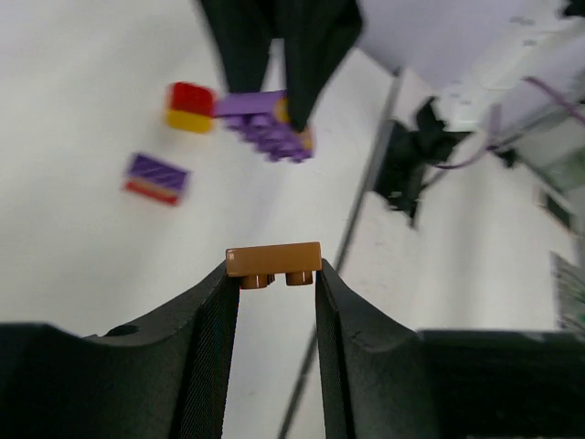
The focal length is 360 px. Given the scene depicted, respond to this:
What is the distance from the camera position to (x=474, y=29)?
2.315 feet

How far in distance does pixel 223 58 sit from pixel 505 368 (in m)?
0.20

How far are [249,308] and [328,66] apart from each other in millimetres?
308

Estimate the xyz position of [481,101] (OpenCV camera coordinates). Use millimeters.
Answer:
(254, -161, 474)

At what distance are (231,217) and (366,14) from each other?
566 mm

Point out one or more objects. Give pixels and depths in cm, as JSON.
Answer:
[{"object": "flat orange lego", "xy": [274, 260], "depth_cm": 11.9}]

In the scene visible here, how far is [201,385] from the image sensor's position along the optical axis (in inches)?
3.39

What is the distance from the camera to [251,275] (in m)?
0.12

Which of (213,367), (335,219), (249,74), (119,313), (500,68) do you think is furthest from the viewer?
(335,219)

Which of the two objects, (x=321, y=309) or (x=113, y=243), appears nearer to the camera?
(x=321, y=309)

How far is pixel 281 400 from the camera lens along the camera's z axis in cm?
40.8

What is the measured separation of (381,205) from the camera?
60.0 cm

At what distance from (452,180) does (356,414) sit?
0.77 metres

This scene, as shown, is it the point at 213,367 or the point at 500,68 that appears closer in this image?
the point at 213,367

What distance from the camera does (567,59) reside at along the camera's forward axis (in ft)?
2.24

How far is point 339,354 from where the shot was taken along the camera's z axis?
7.4cm

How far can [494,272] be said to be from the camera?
694 mm

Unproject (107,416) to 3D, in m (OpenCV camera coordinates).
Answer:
(-0.026, 0.028, 0.050)
